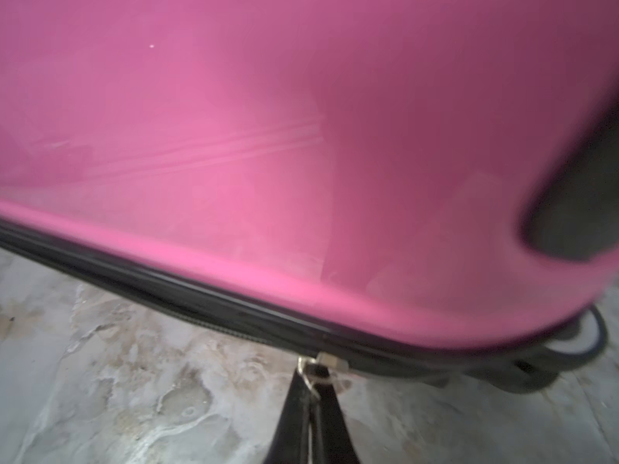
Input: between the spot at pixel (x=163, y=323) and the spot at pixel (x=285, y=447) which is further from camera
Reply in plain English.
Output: The spot at pixel (x=163, y=323), I'd say.
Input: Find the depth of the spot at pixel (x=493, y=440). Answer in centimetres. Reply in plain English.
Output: About 14.9 centimetres.
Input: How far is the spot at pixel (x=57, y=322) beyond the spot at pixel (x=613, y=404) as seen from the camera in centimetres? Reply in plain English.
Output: Roughly 6.9 centimetres.
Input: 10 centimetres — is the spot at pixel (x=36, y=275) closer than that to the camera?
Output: Nope.
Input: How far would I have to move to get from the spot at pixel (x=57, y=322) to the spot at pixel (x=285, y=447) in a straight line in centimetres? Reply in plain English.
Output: About 26.2 centimetres apart.
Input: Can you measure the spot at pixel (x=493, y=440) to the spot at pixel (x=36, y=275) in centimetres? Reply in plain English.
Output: Straight line: 38.7 centimetres.
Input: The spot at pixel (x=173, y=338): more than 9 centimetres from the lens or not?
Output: Yep.
